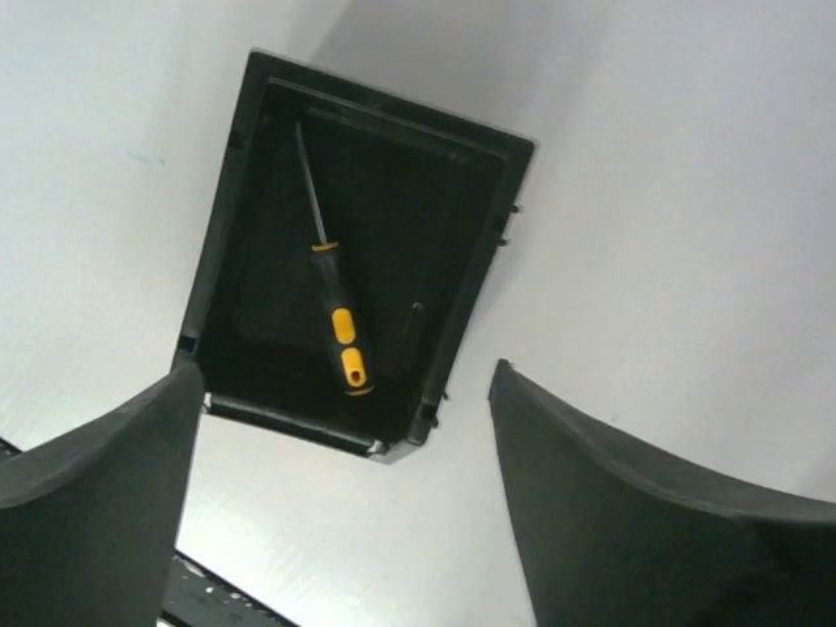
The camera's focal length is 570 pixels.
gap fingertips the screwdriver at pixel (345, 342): 0.153 m.
